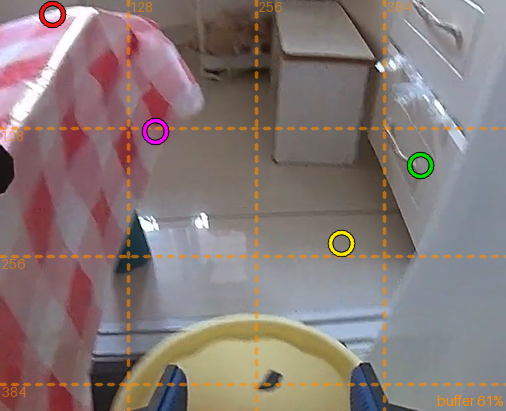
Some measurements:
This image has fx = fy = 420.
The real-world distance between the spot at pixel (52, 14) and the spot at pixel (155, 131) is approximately 9 inches.
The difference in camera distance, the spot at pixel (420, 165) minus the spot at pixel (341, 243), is -6 inches.
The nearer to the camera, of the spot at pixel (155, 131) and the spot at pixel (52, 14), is the spot at pixel (52, 14).
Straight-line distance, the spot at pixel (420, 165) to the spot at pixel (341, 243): 9 inches.
